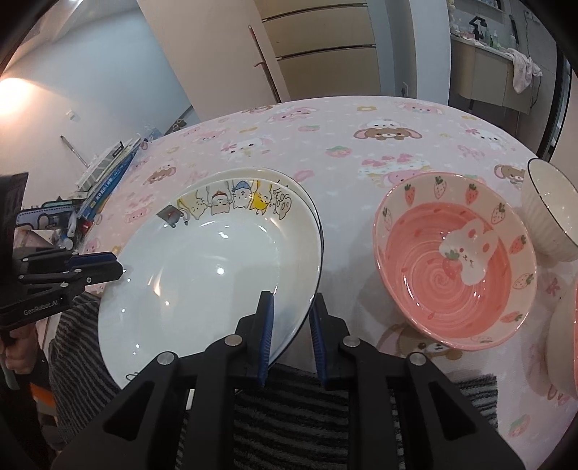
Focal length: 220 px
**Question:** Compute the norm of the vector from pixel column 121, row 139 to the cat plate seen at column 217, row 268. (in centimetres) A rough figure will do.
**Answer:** I'd say 290 cm.

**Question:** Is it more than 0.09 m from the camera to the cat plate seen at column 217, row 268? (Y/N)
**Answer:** Y

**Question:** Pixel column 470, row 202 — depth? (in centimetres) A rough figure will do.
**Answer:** The depth is 12 cm.

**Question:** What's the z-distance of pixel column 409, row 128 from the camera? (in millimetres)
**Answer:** Roughly 258 mm from the viewpoint.

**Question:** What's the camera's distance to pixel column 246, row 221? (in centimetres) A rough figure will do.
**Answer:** Somewhere near 20 cm.

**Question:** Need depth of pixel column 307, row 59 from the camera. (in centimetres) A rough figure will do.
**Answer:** About 84 cm from the camera.

